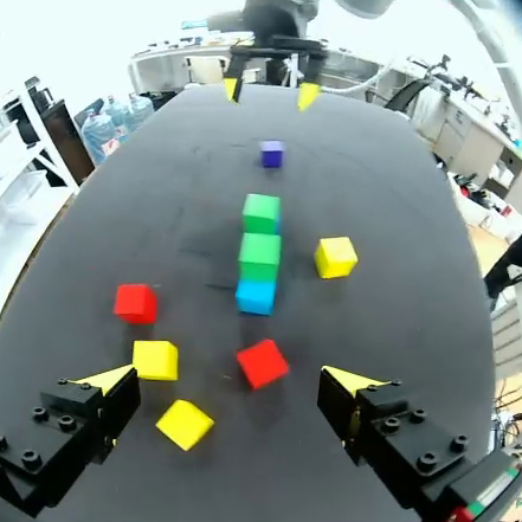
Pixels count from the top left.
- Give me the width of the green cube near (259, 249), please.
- 33 mm.
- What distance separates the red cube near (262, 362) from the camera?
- 187 mm.
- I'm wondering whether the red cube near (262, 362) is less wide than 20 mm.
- No.
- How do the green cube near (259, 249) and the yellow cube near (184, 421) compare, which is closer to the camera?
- The yellow cube.
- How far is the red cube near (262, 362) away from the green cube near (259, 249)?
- 92 mm.
